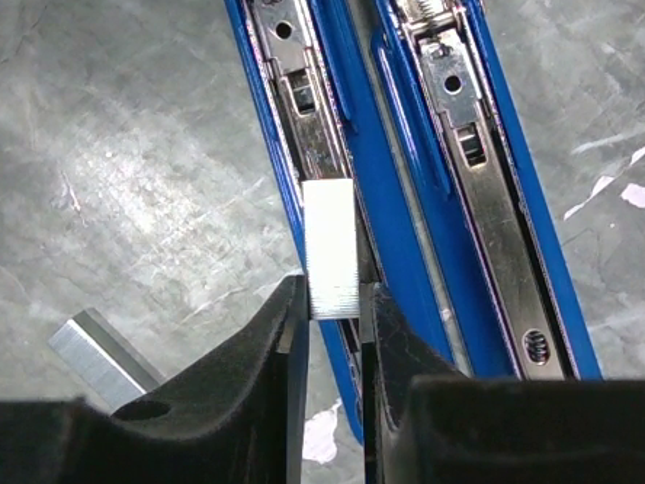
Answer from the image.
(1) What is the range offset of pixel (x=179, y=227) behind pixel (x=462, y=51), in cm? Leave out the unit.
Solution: 4.5
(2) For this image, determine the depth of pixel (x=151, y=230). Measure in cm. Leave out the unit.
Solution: 19.6
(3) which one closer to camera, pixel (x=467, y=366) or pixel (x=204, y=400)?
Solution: pixel (x=204, y=400)
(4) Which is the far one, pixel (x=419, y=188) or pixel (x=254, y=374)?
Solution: pixel (x=419, y=188)
